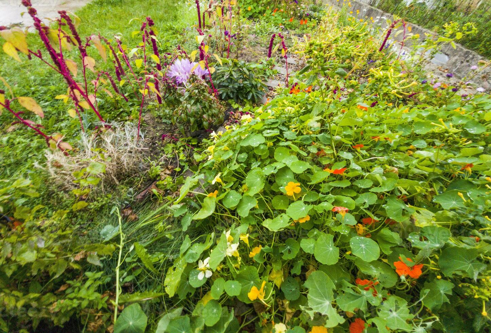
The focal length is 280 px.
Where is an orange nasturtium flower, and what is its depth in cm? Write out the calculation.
Position in the image: (407, 269)
Opposite edges: (394, 265), (421, 272)
Apparent size = sqrt((421 - 394)^2 + (272 - 265)^2) = 28 px
Actual size: about 5.4 cm
Depth = focal length * actual size / apparent size = 280 * 5.4 / 28 = 54.0 cm
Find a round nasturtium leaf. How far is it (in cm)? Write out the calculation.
Position in the image: (326, 250)
Opposite edges: (321, 234), (330, 264)
Apparent size = sqrt((330 - 321)^2 + (264 - 234)^2) = 31 px
Actual size: about 6.1 cm
Depth = focal length * actual size / apparent size = 280 * 6.1 / 31 = 55.1 cm
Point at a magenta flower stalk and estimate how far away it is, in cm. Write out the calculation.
Position in the image: (142, 107)
Opposite edges: (136, 140), (147, 76)
Apparent size = sqrt((147 - 136)^2 + (140 - 76)^2) = 65 px
Actual size: about 22.8 cm
Depth = focal length * actual size / apparent size = 280 * 22.8 / 65 = 98.2 cm
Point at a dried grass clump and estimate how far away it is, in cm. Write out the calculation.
Position in the image: (103, 152)
Opposite edges: (48, 171), (144, 142)
Apparent size = sqrt((144 - 48)^2 + (171 - 142)^2) = 100 px
Actual size: about 31.7 cm
Depth = focal length * actual size / apparent size = 280 * 31.7 / 100 = 88.8 cm
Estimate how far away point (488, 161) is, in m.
0.580
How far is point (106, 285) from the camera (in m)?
0.637
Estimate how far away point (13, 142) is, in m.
0.954
